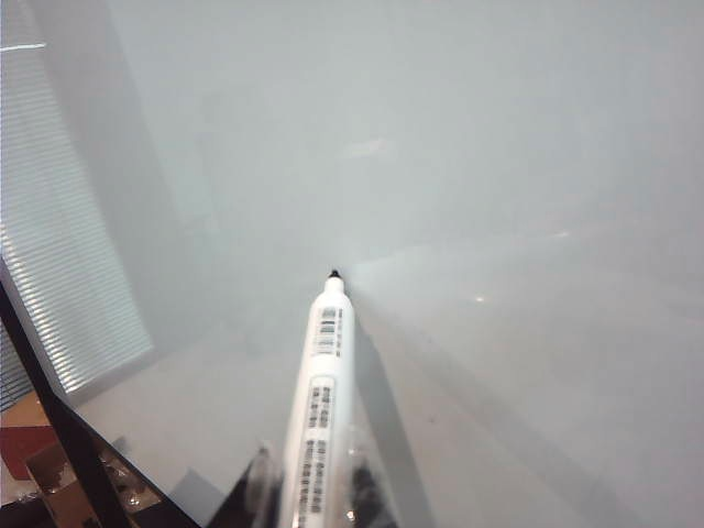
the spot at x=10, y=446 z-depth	69.6 inches
